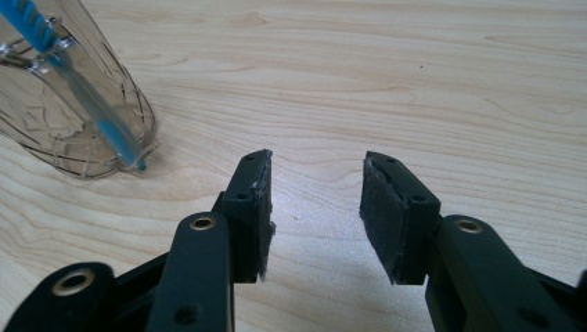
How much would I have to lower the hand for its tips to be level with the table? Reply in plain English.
I'd estimate 1.6 in.
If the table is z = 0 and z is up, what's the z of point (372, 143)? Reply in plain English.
Its height is 0.0 in.
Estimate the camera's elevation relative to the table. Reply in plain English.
It's 5.3 in up.
